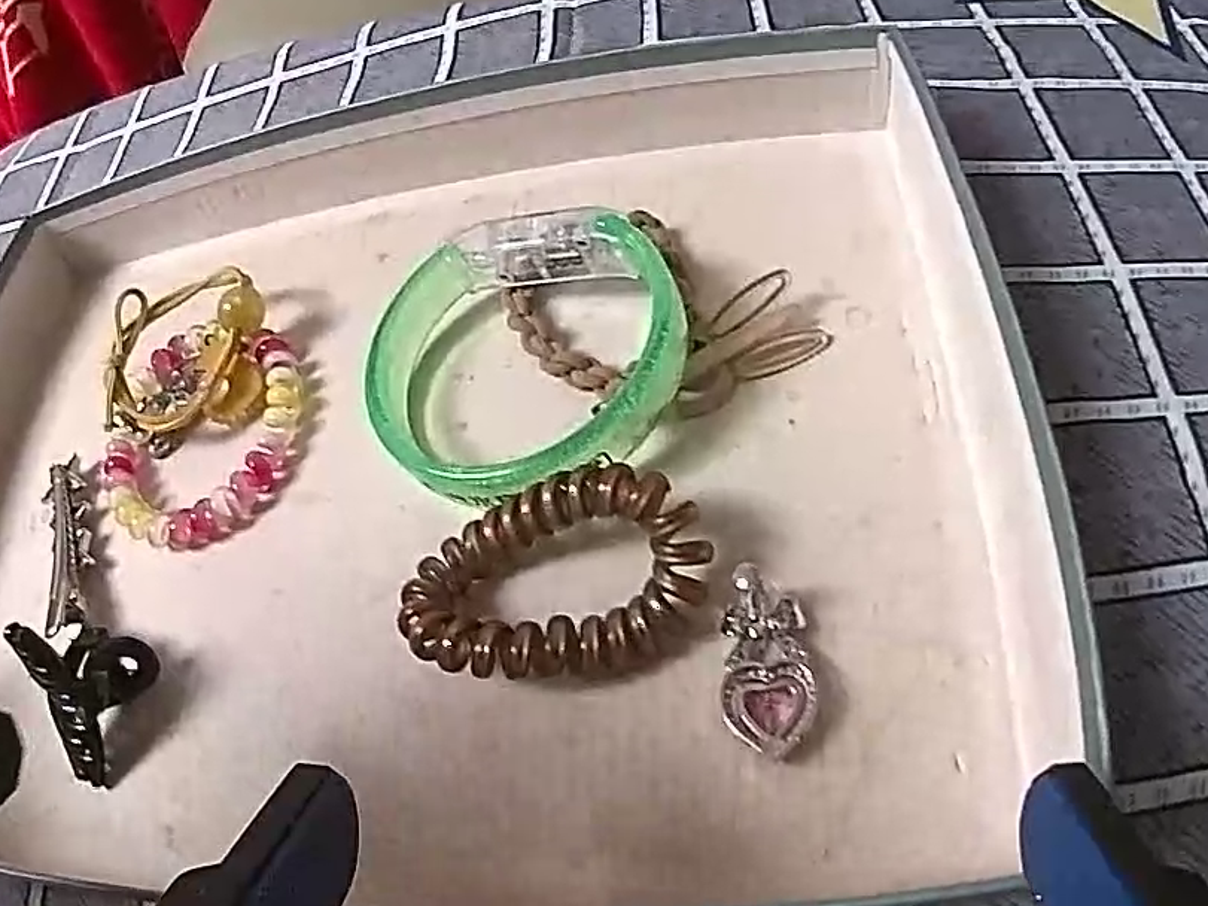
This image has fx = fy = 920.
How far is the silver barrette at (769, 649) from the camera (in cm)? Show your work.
Actual size ≈ 3.3 cm
Endpoints: (769, 587), (769, 756)
Size in the image = 756 − 587 = 169 px
Depth = focal length × actual size / size in the image = 920 × 3.3 / 169 = 18.0 cm
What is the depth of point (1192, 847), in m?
0.144
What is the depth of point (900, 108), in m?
0.223
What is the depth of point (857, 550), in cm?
18.1
